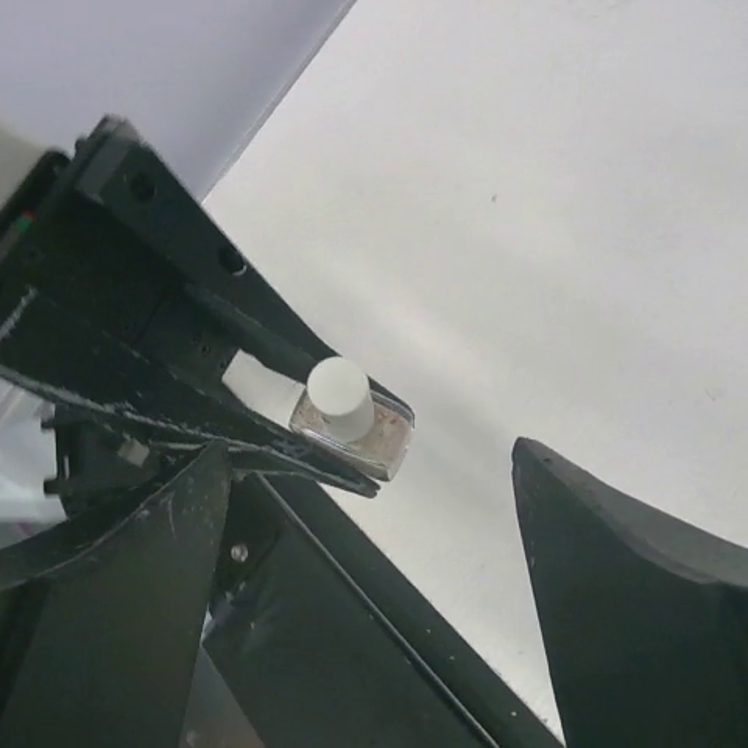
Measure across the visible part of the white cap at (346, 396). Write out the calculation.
Real size ≈ 1.5 cm
Edges: (320, 411), (368, 385)
Size in the image = √((368 − 320)² + (411 − 385)²) = 55 px
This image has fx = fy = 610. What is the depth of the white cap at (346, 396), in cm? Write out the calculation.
Depth = focal length × real size ÷ size in the image = 610 × 1.5 ÷ 55 = 16.6 cm
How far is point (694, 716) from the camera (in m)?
0.070
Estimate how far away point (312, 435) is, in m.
0.188
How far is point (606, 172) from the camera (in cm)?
45.5
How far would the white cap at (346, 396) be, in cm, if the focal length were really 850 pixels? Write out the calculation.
Depth = focal length × real size ÷ size in the image = 850 × 1.5 ÷ 55 = 23.2 cm
